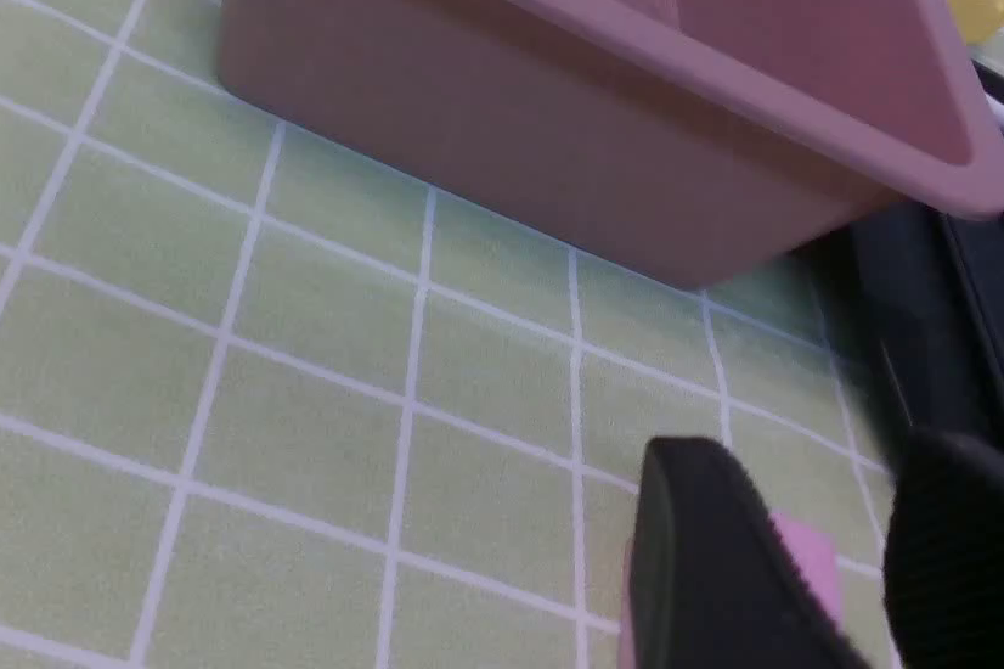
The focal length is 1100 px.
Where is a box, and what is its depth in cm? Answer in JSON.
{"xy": [518, 97], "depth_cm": 28.1}
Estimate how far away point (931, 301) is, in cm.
37.8
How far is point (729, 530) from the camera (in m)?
0.097
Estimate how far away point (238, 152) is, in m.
0.288
